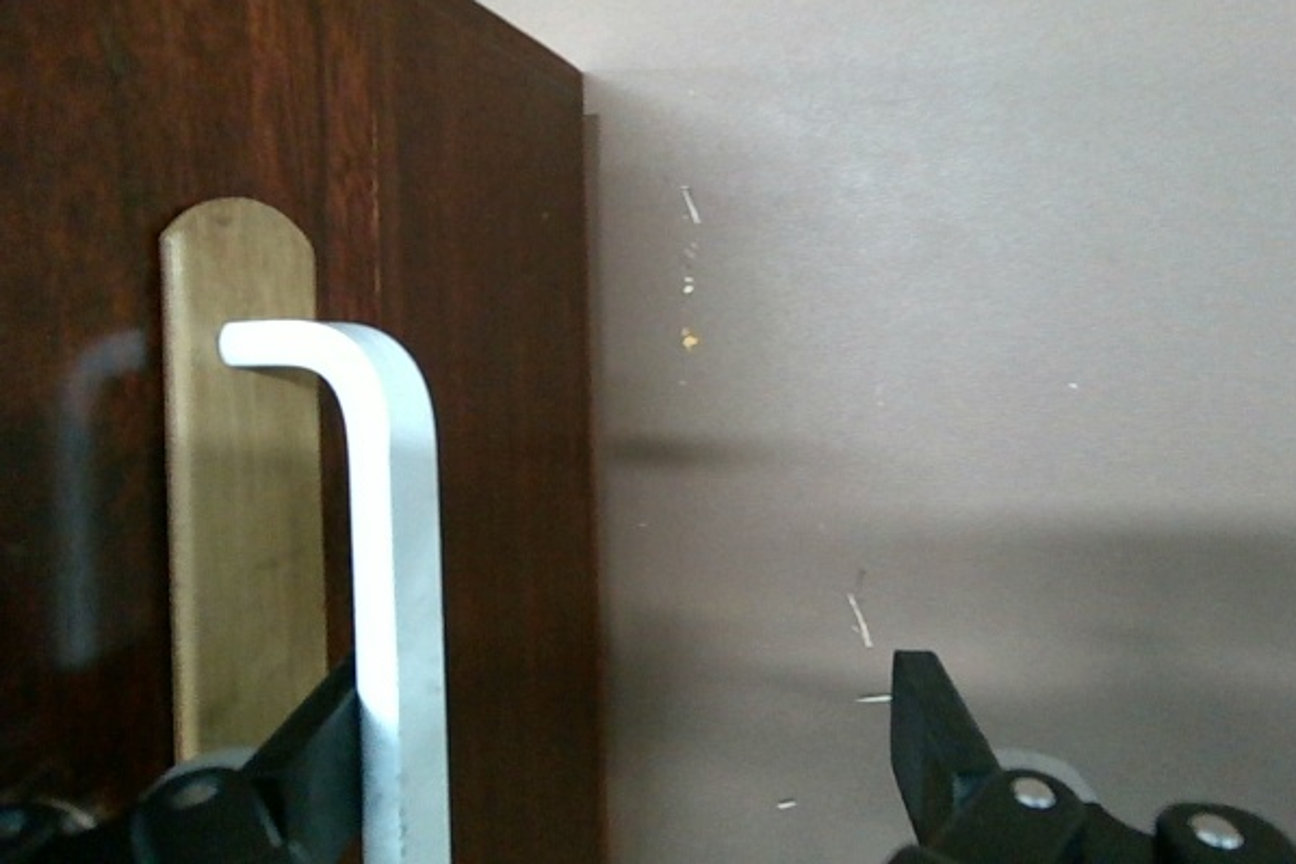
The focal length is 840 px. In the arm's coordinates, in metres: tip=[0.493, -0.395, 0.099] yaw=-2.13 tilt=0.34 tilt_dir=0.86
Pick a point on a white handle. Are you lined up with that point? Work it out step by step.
White handle: pixel (378, 386)
Where the gripper would land: (782, 535)
Gap right in the picture ≈ -0.025 m
Gap up in the picture ≈ 0.059 m
Picture right, in the arm's axes = (cos(yaw), sin(yaw)) = (cos(-2.13), sin(-2.13)) = (-0.531, -0.848)
Picture up, in the arm's axes = (-sin(yaw), cos(yaw)) = (0.848, -0.531)
Move = gap right × picture right + gap up × picture up = -0.025 × (-0.531, -0.848) + 0.059 × (0.848, -0.531) = (0.063, -0.010) m
Goal = tip + move = (0.493, -0.395) + (0.063, -0.010) = (0.556, -0.405) m
Length of the move = √(0.063² + (-0.010)²) = 0.064 m
Lined up (within 0.02 m)? 0.064 ≥ 0.02, so no
